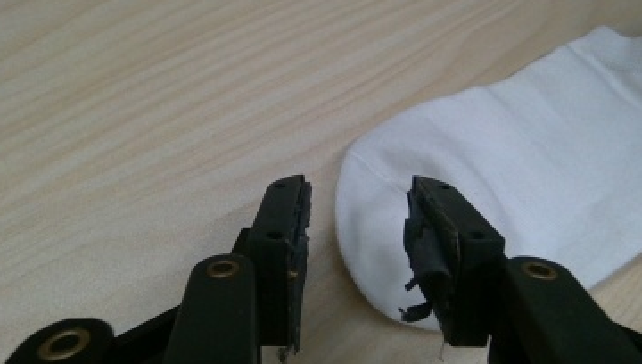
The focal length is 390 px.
point (97, 161) z distance from camera - 12.6 cm
distant one of point (567, 61), point (418, 338) - point (567, 61)
shallower of point (227, 115) and point (300, 16) - point (227, 115)
